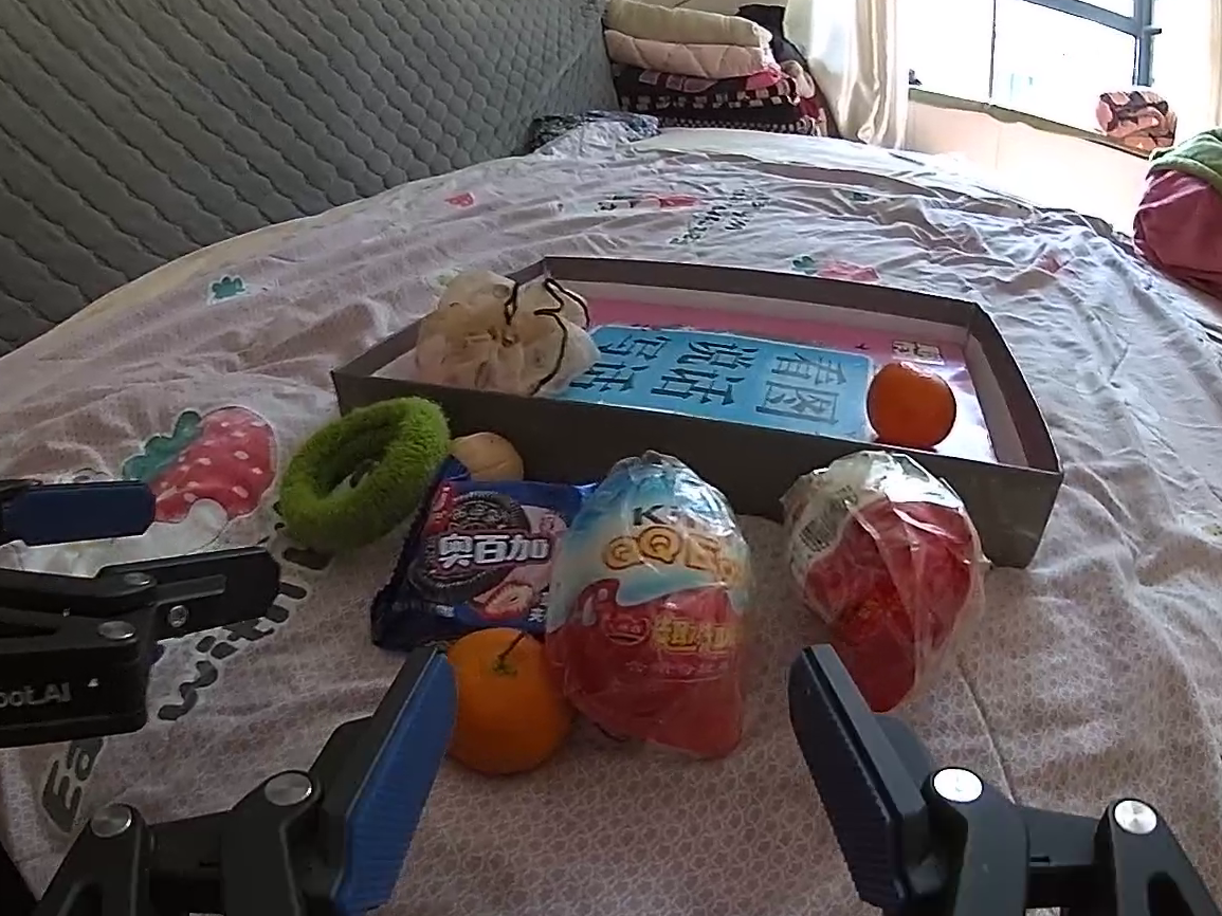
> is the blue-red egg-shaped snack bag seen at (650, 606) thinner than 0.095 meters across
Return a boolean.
true
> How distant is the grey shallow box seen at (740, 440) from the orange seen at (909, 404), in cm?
8.5 centimeters
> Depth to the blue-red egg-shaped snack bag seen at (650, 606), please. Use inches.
5.7 inches
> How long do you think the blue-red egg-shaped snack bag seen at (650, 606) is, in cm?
7.5 centimeters
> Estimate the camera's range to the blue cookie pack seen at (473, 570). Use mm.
189 millimeters
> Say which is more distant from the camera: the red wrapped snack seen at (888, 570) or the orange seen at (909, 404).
the orange
